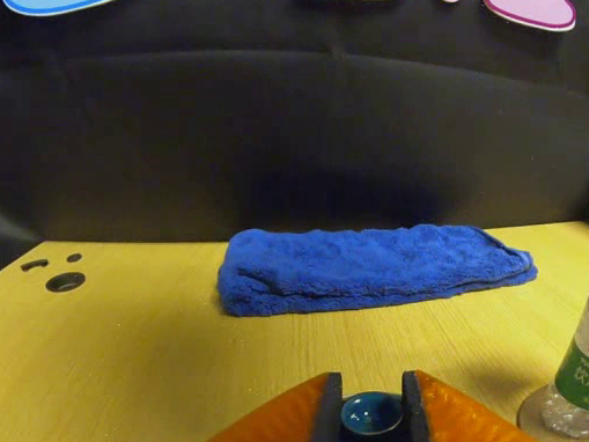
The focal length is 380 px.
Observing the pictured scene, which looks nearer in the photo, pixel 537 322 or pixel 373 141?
pixel 537 322

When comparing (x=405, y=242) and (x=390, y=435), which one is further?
(x=405, y=242)

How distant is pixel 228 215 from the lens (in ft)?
1.57

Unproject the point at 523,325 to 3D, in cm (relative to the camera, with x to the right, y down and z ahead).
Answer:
(20.0, 11.1, 28.0)

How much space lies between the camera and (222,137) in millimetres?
411

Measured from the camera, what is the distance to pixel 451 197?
18.41 inches

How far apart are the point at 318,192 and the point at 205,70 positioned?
21.3 cm

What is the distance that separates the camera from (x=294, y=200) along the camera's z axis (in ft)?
1.52

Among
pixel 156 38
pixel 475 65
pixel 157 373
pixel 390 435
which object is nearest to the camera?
pixel 390 435

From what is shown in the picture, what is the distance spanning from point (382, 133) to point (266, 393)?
1.089 ft

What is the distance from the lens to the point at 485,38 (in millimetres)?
347

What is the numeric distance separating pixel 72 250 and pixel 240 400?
39.7 cm

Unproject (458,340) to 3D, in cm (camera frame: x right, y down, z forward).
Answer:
(13.2, 11.6, 27.7)

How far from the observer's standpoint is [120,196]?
456 mm

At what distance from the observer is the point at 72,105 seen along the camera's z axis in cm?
37.3

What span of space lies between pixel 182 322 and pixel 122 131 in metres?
0.25

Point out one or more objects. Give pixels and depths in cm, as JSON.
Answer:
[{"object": "folded blue towel", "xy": [369, 270], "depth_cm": 38.2}, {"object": "table", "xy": [109, 362], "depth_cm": 26.1}]

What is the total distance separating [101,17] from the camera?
0.31 metres
